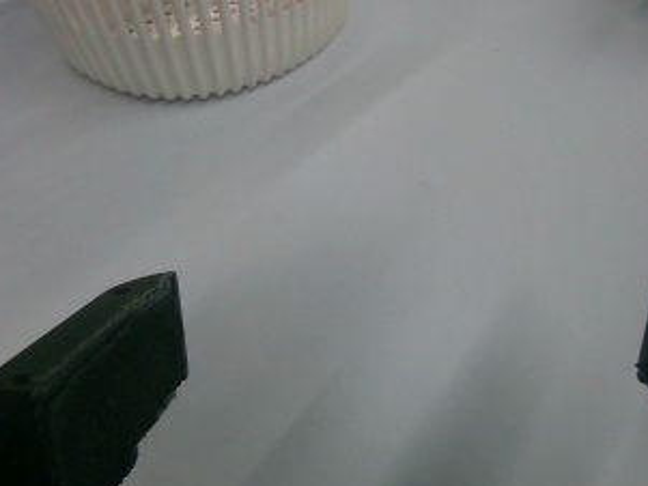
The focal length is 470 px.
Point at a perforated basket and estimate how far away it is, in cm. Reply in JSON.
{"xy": [162, 48], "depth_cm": 18.2}
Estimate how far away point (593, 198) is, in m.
0.191
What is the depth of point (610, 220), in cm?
18.5
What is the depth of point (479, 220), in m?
0.180
